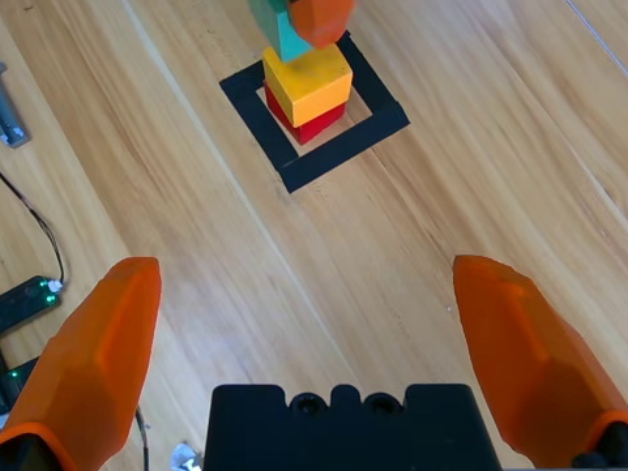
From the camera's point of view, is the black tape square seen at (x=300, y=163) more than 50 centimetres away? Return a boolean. False
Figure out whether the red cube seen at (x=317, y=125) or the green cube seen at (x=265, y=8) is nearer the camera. It looks like the green cube is nearer.
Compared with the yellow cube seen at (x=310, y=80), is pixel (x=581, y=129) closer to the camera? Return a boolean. False
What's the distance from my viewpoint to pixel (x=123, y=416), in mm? Estimated at 107 millimetres.
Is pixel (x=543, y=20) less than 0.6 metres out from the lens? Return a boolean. True
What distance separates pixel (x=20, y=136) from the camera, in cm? Somewhere near 36.2 centimetres.
